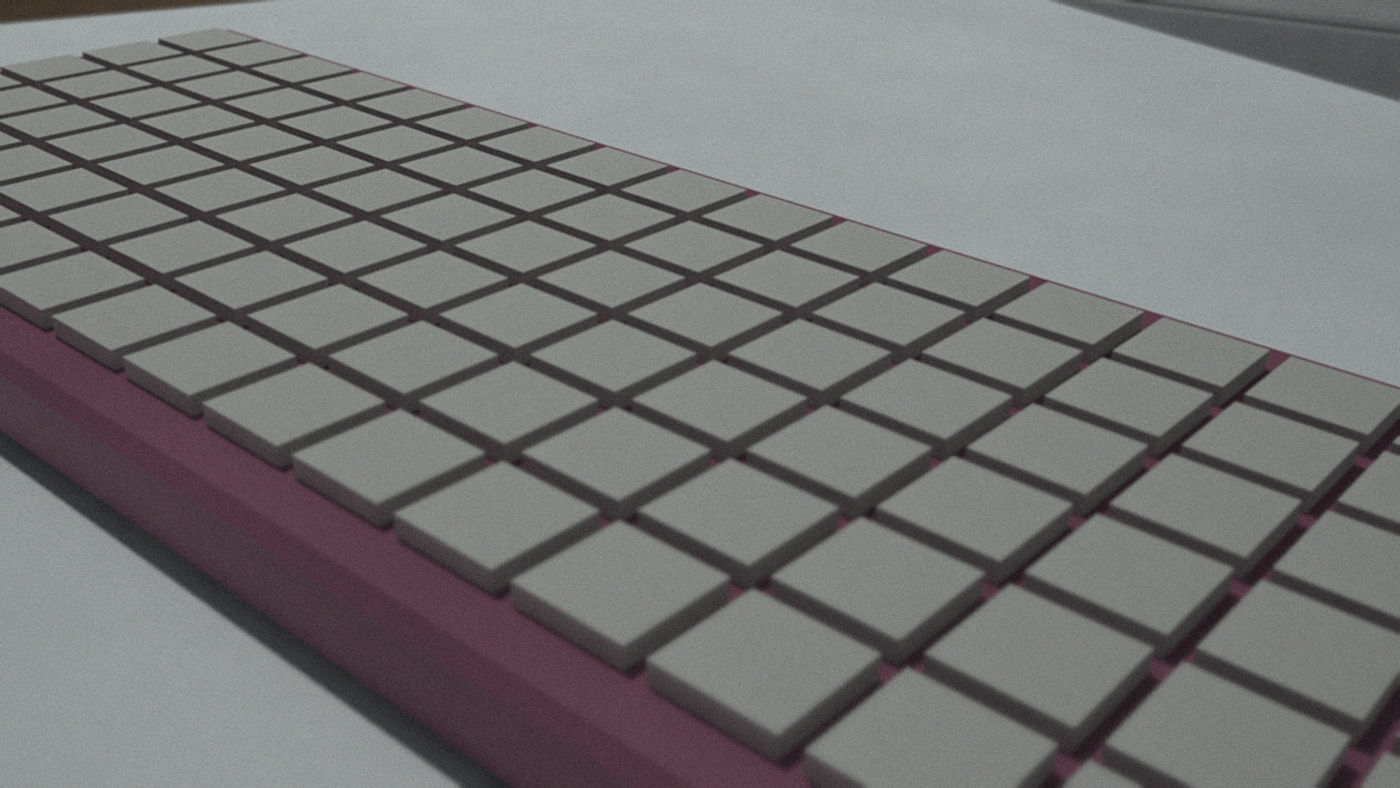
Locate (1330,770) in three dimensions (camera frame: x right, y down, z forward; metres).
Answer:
(0.056, 0.033, 0.129)

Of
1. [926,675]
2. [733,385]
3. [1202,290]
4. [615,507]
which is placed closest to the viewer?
[926,675]

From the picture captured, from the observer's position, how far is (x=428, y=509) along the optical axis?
161mm

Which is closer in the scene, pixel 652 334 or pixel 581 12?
pixel 652 334

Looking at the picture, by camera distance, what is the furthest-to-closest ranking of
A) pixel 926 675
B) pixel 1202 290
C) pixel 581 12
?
1. pixel 581 12
2. pixel 1202 290
3. pixel 926 675

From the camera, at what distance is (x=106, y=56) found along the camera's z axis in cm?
33.0

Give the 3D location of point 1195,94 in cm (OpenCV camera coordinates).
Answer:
(13.2, -8.0, 38.8)

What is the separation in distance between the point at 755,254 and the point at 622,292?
28mm

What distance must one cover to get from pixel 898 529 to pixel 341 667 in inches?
2.53

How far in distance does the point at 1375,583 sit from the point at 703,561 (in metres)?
0.071

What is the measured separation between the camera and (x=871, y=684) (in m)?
0.141

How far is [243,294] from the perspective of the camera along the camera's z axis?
8.38 inches

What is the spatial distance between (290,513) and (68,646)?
0.029 metres

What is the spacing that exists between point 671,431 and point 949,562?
4.4 centimetres

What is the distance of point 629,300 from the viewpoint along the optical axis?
0.214 metres

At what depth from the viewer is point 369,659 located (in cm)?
15.5

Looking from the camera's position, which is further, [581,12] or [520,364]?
[581,12]

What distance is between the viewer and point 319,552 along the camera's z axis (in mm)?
159

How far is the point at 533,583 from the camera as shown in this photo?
0.149m

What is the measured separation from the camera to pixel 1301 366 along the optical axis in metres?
0.200

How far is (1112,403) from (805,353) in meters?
0.041

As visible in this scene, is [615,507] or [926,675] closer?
[926,675]

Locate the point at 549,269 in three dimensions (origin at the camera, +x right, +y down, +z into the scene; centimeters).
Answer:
(-2.3, -1.9, 22.7)
